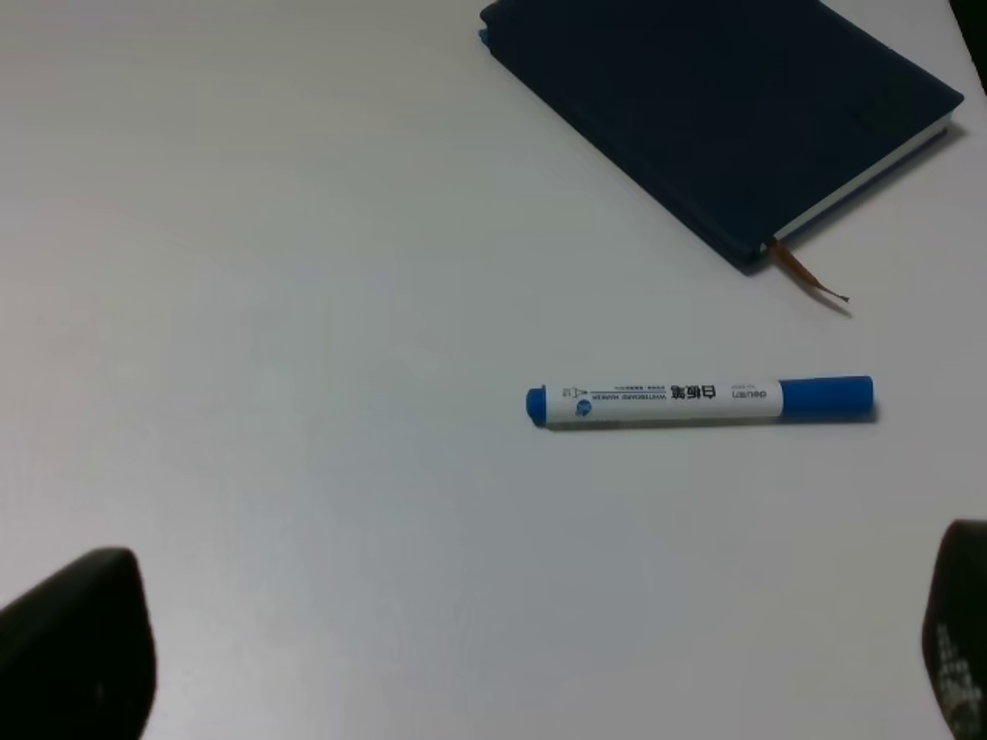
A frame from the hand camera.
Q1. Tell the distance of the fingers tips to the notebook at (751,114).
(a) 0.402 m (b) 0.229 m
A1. (a) 0.402 m

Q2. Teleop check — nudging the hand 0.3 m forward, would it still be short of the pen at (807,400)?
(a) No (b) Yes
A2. (a) No

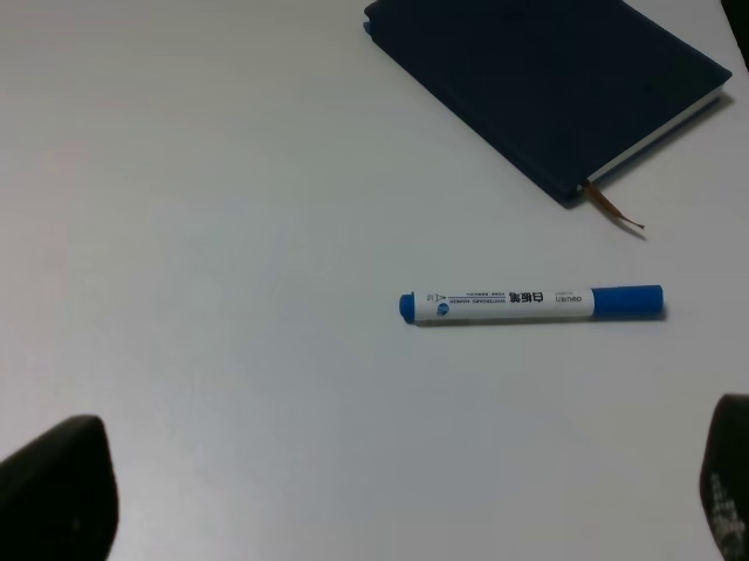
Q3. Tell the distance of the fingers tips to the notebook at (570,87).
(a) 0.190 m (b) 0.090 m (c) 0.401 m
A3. (c) 0.401 m

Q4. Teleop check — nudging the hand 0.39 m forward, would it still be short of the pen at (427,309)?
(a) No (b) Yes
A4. (a) No

